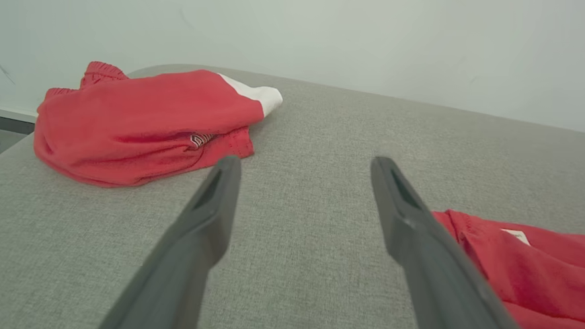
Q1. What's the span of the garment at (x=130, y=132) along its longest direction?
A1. 189 millimeters, roughly.

